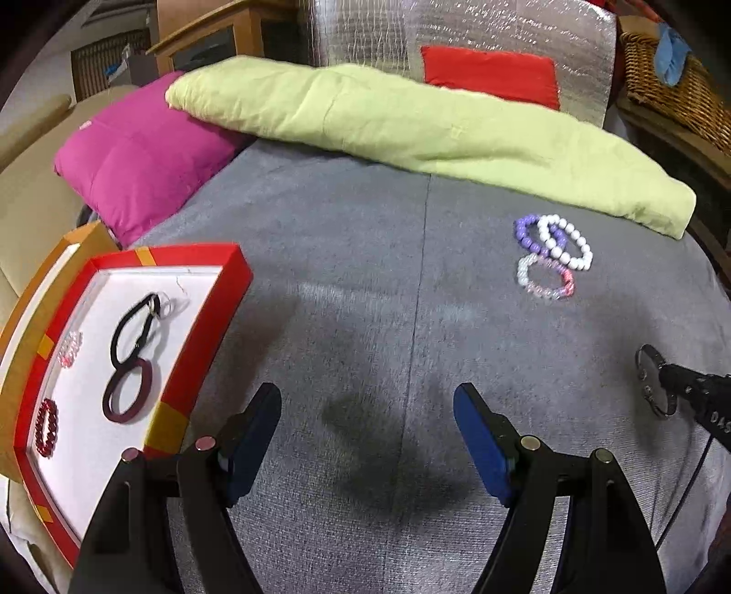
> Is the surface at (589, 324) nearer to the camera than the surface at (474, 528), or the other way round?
The surface at (474, 528) is in front.
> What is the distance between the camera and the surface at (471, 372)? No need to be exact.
Looks like 15 cm.
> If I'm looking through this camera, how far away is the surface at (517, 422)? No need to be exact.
12 cm, roughly.
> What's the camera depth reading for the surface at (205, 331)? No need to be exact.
The surface at (205, 331) sits about 15 cm away.
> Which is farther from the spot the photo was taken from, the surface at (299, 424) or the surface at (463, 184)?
The surface at (463, 184) is deeper.
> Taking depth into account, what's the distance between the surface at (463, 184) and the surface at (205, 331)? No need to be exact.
It comes to 30 cm.
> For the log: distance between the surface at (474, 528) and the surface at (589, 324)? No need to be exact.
About 16 cm, straight-line.
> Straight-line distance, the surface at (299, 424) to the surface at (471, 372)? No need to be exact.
It's about 10 cm.
